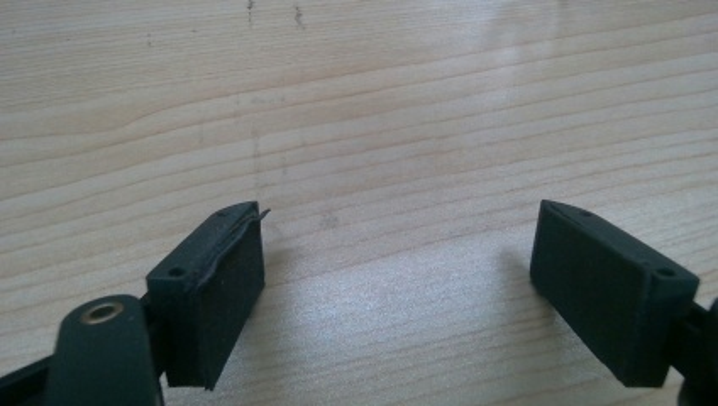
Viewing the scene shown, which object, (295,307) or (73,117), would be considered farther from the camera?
(73,117)

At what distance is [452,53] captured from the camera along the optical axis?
5.95 inches

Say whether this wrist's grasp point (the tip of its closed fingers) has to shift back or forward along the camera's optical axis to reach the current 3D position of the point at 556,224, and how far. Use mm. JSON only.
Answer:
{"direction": "back", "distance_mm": 30}

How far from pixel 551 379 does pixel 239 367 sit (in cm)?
8.3

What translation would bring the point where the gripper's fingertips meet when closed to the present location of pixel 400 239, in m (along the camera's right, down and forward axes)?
(0.003, 0.004, 0.001)

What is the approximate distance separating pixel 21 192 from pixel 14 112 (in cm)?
3.9

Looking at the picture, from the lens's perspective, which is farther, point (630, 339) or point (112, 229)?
point (112, 229)

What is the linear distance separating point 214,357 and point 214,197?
66 mm

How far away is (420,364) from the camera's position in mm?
98

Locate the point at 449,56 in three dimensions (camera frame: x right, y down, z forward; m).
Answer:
(0.037, -0.060, 0.150)

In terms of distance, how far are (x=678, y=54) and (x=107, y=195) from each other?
22.4 cm

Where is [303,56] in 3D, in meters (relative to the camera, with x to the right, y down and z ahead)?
(-0.023, -0.060, 0.151)

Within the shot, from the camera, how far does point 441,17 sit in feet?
0.53

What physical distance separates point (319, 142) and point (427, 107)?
4.3cm

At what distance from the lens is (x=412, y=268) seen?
110 mm

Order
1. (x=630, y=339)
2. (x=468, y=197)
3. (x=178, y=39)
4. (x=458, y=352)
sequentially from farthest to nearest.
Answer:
(x=178, y=39), (x=468, y=197), (x=458, y=352), (x=630, y=339)

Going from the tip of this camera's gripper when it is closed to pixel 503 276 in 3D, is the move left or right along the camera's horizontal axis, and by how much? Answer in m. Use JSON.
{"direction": "right", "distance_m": 0.033}

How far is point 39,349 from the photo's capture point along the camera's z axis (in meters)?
0.10

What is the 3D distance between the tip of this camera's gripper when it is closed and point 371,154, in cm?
2.9

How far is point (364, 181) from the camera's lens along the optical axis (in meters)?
0.12

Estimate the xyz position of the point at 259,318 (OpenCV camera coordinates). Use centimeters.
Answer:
(-2.8, 3.3, 10.4)

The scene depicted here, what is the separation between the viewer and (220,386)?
0.10 metres

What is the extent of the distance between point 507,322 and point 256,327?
0.07m

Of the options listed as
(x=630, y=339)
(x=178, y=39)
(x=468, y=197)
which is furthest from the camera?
(x=178, y=39)

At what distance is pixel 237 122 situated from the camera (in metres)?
0.14

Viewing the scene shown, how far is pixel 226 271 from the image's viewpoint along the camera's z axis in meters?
0.07
